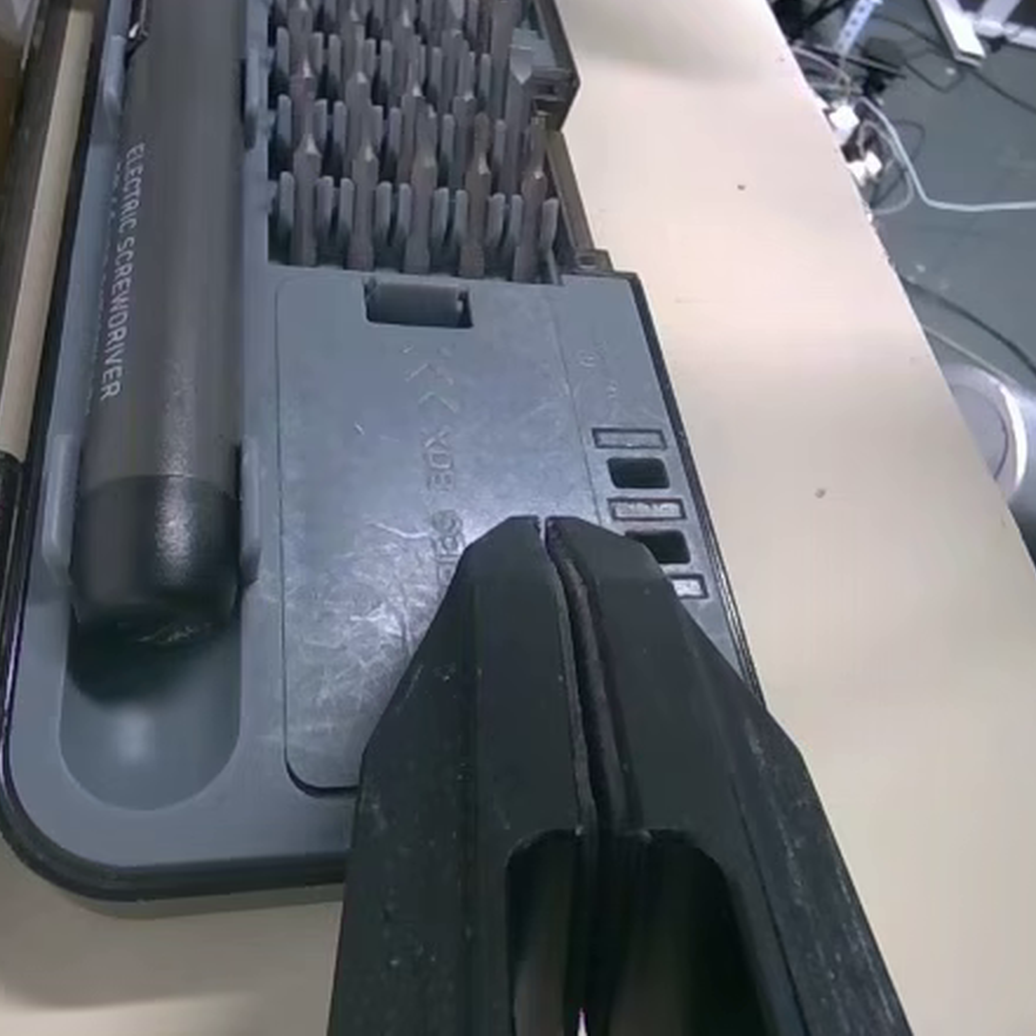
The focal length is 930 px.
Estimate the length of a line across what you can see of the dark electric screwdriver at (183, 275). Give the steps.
True size ~ 1.6 cm
Endpoints: (105, 274), (241, 276)
Apparent size = sqrt((241 - 105)**2 + (276 - 274)**2) = 136 px
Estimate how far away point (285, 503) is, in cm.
10.3
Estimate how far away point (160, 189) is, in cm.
11.3
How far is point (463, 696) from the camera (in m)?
0.070
